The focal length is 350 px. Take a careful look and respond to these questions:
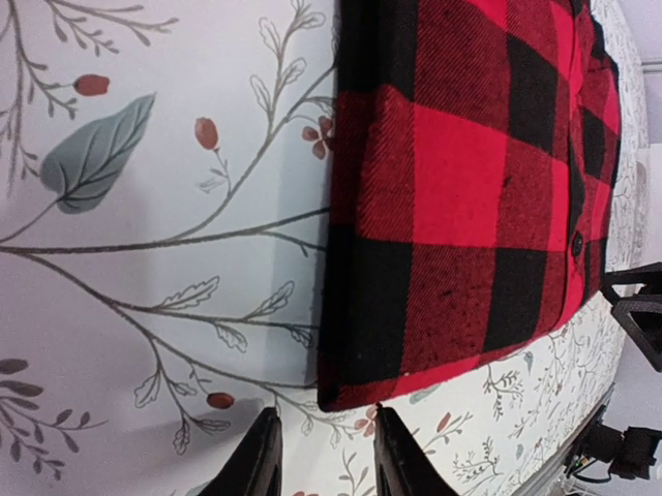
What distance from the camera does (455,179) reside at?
98mm

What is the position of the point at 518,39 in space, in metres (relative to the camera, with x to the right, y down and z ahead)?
(0.070, -0.074, 0.101)

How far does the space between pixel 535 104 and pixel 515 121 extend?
17mm

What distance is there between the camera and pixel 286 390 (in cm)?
10.1

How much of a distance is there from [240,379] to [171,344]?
0.023 metres

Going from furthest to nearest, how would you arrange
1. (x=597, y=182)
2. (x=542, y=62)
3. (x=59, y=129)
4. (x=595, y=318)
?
(x=595, y=318) → (x=597, y=182) → (x=542, y=62) → (x=59, y=129)

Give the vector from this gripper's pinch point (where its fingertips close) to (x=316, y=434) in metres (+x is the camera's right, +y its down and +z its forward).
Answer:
(-0.004, 0.014, 0.016)

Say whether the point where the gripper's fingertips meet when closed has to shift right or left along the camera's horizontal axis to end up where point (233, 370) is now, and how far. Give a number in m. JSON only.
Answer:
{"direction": "left", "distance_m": 0.026}

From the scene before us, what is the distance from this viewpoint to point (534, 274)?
4.93 inches

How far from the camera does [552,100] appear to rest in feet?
0.387

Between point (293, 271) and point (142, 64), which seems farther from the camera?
point (293, 271)

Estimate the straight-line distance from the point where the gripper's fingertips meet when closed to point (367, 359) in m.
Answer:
0.023

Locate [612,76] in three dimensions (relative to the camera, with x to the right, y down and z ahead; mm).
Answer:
(208, -122, 179)

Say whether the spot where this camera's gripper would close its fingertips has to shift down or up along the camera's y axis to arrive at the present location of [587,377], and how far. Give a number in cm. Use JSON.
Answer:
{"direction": "down", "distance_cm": 11.7}

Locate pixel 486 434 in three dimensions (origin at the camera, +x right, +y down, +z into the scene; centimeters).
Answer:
(10.1, 12.2, 18.6)

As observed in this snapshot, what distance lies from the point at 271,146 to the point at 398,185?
35 mm

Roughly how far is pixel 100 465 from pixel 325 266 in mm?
89

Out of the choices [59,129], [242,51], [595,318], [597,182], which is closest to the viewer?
[59,129]

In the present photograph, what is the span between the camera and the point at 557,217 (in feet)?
0.428

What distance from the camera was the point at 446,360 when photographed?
0.107 metres

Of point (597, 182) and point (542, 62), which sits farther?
point (597, 182)

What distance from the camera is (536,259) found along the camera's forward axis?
12.5 cm

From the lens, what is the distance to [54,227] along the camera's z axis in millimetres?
62

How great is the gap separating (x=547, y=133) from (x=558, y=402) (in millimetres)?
289

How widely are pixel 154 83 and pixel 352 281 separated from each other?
0.069 meters

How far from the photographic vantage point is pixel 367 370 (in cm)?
9.1

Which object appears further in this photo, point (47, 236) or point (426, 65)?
point (426, 65)
